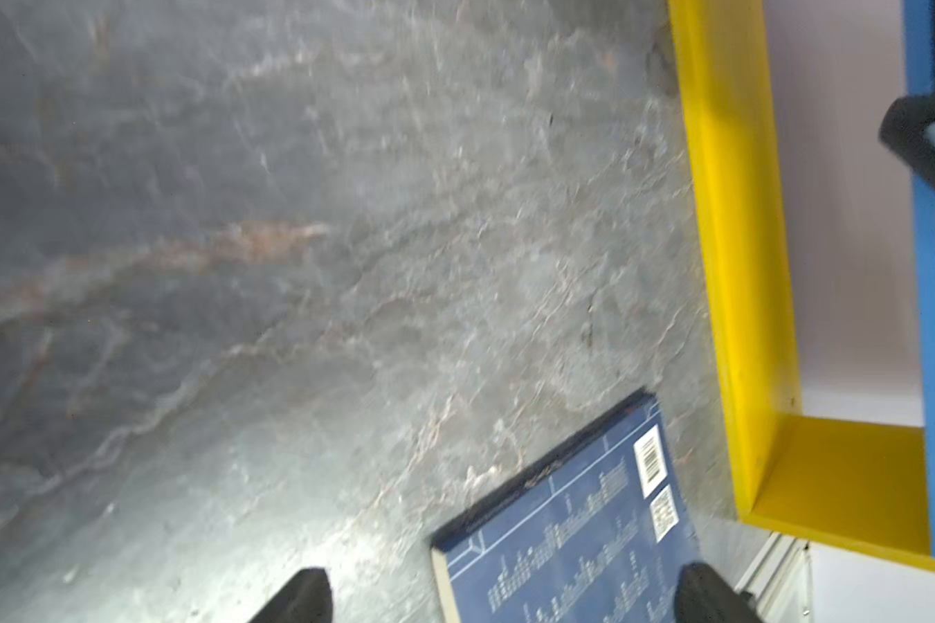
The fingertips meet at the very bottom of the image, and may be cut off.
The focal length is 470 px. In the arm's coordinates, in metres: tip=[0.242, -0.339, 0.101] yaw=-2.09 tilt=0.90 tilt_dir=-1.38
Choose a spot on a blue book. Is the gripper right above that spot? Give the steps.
Blue book: at (558, 565)
Where the gripper would land: (306, 507)
Error right in the picture ≈ 0.123 m
Error up in the picture ≈ -0.048 m
Picture right, in the arm's axes = (cos(yaw), sin(yaw)) = (cos(-2.09), sin(-2.09)) = (-0.496, -0.868)
Picture up, in the arm's axes = (-sin(yaw), cos(yaw)) = (0.868, -0.496)
Move = error right × picture right + error up × picture up = 0.123 × (-0.496, -0.868) + (-0.048) × (0.868, -0.496) = (-0.103, -0.083) m
New position = tip + move = (0.242, -0.339) + (-0.103, -0.083) = (0.139, -0.422) m
Length of the move = √((-0.103)² + (-0.083)²) = 0.132 m
Lined up (within 0.02 m)? 0.132 ≥ 0.02, so no
